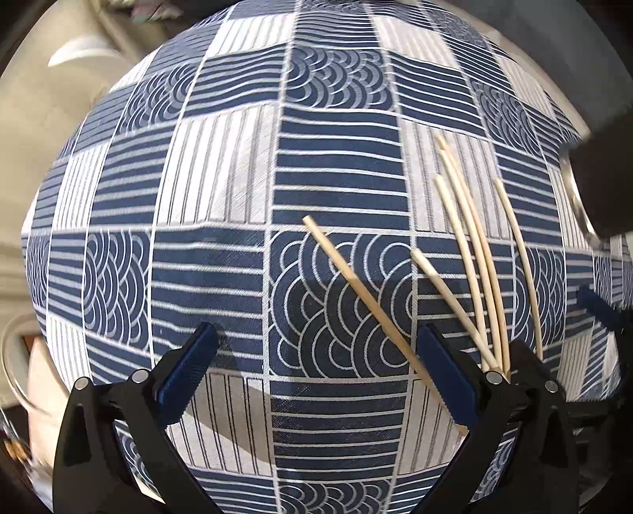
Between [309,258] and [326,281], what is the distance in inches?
0.56

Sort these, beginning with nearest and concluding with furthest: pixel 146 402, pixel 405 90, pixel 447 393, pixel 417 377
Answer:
pixel 146 402
pixel 447 393
pixel 417 377
pixel 405 90

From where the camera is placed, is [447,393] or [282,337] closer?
[447,393]

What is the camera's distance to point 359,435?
0.371 feet

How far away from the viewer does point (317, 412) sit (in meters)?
0.115

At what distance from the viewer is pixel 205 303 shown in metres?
0.123

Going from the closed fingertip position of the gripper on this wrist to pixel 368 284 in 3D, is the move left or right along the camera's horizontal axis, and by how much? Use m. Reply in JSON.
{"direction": "right", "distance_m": 0.027}

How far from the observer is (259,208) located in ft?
0.419

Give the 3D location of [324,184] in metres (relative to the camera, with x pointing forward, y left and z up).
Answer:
(0.129, -0.005, 0.040)

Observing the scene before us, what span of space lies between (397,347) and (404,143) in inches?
4.68

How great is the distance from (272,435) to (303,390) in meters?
0.038

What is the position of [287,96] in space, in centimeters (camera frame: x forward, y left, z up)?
(13.6, 1.8, 10.7)

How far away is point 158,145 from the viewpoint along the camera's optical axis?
13.5cm

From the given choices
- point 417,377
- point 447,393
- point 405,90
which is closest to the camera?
point 447,393

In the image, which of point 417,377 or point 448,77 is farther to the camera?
point 448,77

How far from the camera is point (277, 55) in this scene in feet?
0.466

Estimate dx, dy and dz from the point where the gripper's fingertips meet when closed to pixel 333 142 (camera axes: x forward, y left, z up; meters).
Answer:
(0.001, -0.011, 0.102)

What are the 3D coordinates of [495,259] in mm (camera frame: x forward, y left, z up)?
(123, -113, -1)

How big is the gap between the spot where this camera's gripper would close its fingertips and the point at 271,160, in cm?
9.4

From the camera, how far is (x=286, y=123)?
0.438ft

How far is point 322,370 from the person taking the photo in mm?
118

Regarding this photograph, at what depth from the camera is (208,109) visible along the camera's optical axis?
13.7 cm

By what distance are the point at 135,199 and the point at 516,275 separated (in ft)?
0.863

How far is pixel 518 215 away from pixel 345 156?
0.129 m

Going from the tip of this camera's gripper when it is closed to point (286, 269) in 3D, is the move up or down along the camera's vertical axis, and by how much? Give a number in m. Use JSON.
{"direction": "up", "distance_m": 0.029}

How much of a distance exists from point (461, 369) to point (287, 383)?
0.286ft

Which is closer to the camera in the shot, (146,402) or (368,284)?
(146,402)
